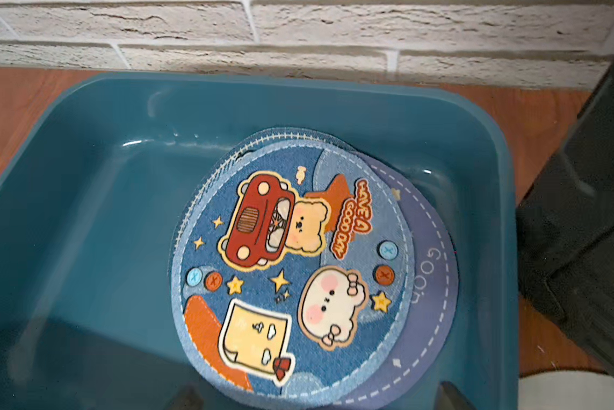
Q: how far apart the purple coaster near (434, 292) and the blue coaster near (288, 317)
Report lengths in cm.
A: around 9.9 cm
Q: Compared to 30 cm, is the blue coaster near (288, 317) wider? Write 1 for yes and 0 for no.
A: 0
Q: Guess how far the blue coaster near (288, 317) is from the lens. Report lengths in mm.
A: around 241 mm
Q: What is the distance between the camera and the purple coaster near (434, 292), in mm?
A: around 241 mm
